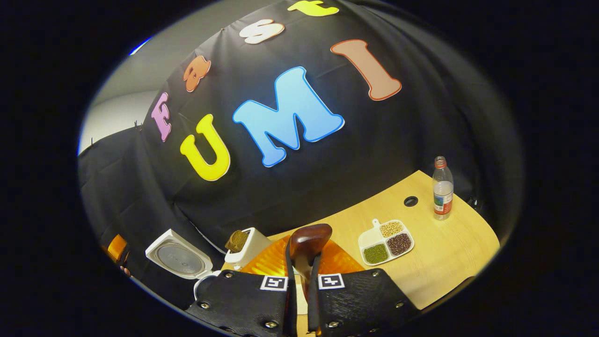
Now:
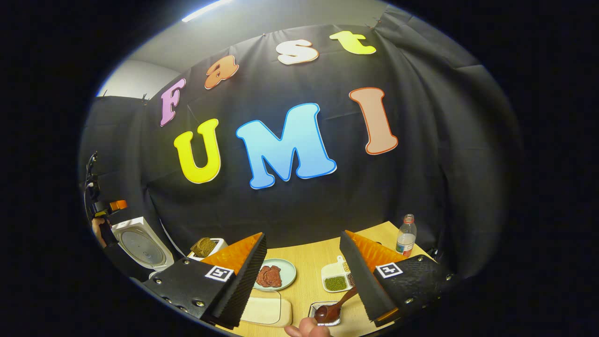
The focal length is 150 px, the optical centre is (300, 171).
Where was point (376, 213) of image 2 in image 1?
[403, 163]
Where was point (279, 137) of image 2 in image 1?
[275, 108]
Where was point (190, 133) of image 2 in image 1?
[191, 136]
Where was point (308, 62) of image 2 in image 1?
[277, 35]
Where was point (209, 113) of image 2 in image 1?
[201, 111]
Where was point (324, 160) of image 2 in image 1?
[329, 117]
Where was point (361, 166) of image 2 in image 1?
[371, 116]
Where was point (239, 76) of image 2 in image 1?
[215, 69]
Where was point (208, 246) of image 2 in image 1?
[241, 239]
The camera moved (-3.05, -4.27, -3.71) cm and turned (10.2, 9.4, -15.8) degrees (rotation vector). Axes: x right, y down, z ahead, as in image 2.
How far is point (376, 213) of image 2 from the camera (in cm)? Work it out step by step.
Match in image 1: (403, 163)
Lens distortion: too large to triangulate
Depth ~ 55.0 cm
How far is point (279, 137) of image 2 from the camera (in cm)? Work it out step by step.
Match in image 1: (275, 108)
Lens distortion: too large to triangulate
Depth ~ 53.3 cm
